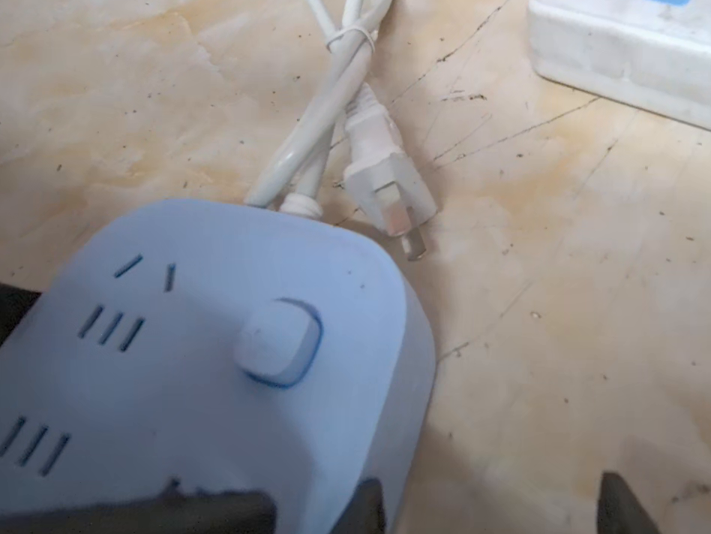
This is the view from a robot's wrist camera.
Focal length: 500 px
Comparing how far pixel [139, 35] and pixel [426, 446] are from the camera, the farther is pixel [139, 35].
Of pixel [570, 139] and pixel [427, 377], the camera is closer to pixel [427, 377].
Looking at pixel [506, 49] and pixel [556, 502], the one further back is pixel [506, 49].
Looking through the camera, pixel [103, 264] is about 0.147 meters away.
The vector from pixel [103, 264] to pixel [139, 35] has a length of 0.159 meters.
